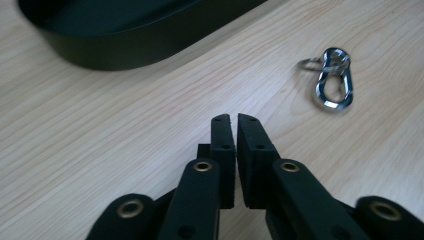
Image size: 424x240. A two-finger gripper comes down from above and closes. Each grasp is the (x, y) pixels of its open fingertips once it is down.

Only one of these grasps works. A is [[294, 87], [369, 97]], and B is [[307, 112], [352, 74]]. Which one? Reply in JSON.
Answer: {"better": "A", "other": "slips"}

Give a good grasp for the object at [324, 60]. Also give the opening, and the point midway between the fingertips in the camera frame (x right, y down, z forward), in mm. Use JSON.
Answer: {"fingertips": [[294, 76], [366, 85]], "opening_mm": 45, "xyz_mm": [77, -26, 141]}

